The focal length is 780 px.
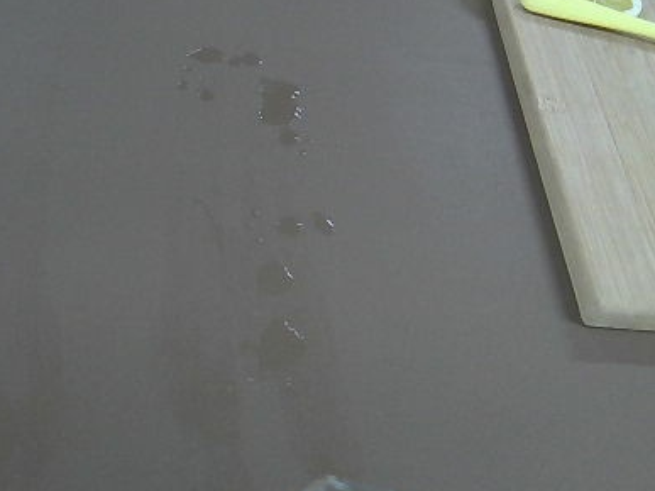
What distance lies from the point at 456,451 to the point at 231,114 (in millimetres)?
222

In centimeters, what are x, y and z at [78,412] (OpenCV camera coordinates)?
(-10.3, 6.9, 31.9)

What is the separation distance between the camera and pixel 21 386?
32.1cm

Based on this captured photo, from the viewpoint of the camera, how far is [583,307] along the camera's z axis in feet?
1.276

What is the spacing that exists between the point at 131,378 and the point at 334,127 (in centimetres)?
19.3

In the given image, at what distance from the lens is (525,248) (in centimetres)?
41.8

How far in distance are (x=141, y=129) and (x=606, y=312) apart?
257 mm

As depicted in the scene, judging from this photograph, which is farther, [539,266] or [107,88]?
[107,88]

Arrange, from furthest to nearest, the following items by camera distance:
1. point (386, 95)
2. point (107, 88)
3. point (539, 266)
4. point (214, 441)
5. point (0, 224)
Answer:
1. point (386, 95)
2. point (107, 88)
3. point (539, 266)
4. point (0, 224)
5. point (214, 441)

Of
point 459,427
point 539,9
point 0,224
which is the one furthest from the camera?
point 539,9

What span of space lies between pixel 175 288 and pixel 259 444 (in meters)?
0.085

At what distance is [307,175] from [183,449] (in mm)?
168

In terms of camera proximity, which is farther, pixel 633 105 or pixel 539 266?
pixel 633 105

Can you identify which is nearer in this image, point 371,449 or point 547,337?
point 371,449

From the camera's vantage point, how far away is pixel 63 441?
0.311 meters

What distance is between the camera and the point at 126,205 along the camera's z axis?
0.390 m

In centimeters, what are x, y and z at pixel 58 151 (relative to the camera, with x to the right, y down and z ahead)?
(-14.1, -4.9, 40.3)

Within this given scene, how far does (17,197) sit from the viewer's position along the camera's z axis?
0.381 meters

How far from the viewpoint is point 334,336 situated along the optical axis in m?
0.364

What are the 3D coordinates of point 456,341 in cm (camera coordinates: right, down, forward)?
(6.0, 4.5, 37.4)

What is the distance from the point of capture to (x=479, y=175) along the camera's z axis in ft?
1.463

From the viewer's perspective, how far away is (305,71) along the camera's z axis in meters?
0.476

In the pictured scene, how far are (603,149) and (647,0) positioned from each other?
0.561ft
